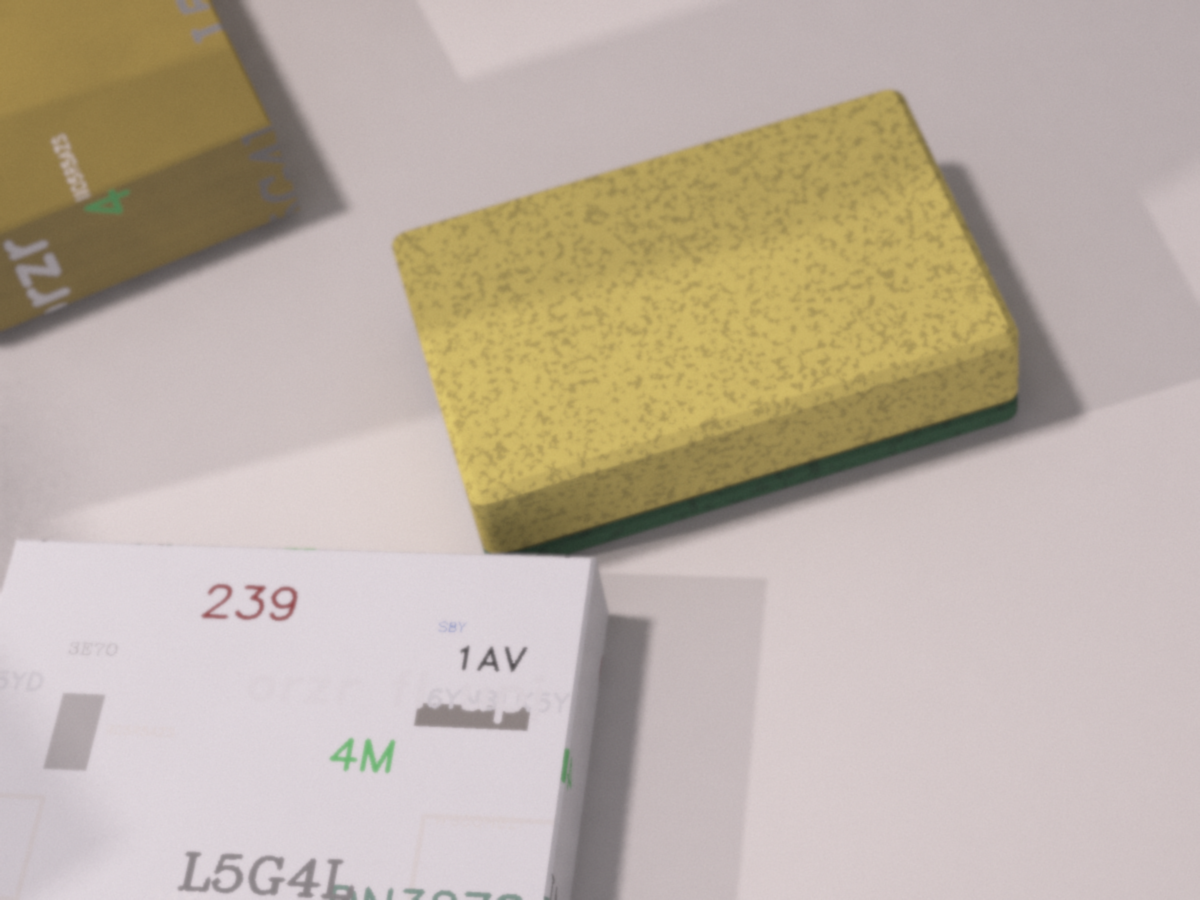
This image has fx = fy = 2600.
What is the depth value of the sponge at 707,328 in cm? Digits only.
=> 50.4
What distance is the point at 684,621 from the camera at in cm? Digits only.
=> 49.8
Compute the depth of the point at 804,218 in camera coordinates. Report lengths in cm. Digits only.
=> 51.6
